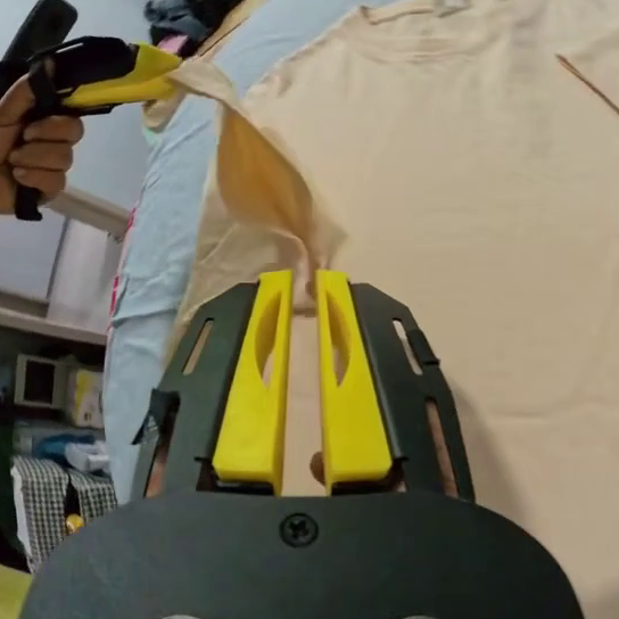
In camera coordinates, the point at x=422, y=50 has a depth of 21 cm.
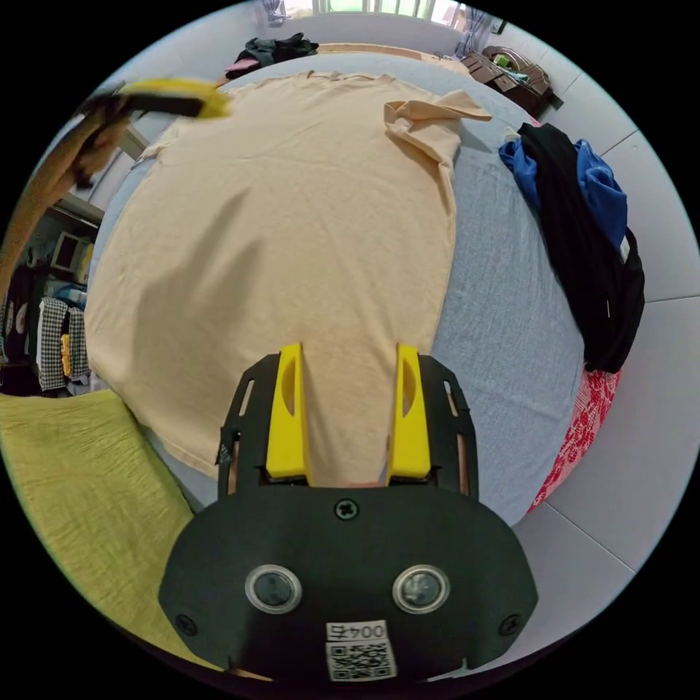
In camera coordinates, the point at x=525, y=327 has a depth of 19 cm.
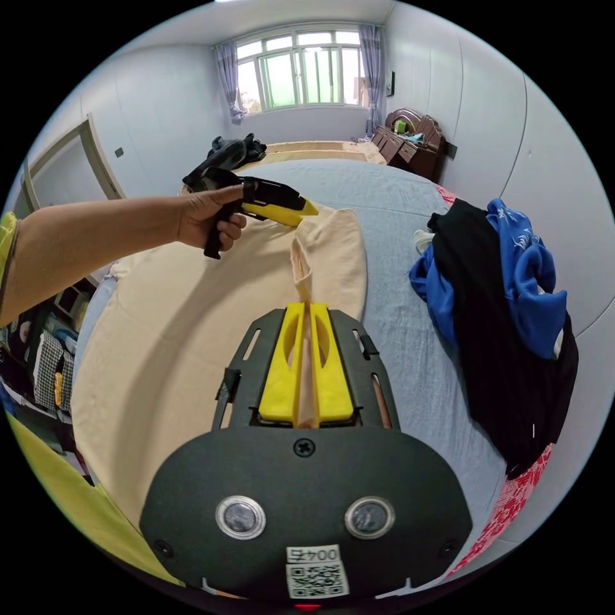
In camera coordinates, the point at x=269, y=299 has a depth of 24 cm.
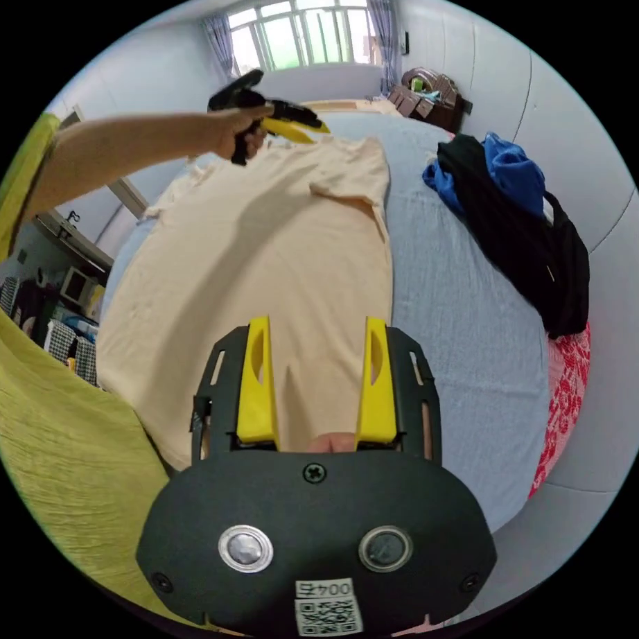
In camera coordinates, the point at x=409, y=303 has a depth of 22 cm.
